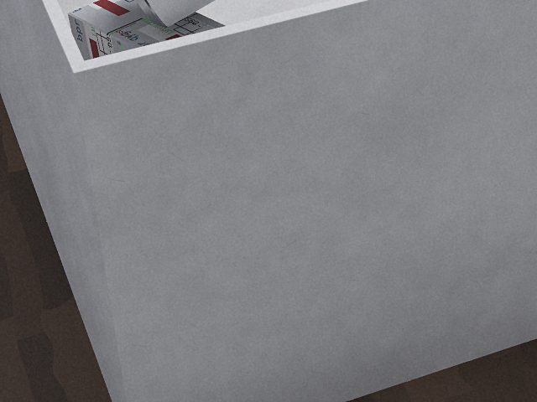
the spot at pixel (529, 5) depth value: 43 cm
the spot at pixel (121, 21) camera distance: 66 cm
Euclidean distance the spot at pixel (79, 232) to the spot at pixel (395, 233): 12 cm
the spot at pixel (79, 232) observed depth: 50 cm
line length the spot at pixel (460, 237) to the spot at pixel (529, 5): 11 cm
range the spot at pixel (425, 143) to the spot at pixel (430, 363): 14 cm
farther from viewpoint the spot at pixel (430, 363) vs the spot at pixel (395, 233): the spot at pixel (430, 363)
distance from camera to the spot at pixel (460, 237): 51 cm
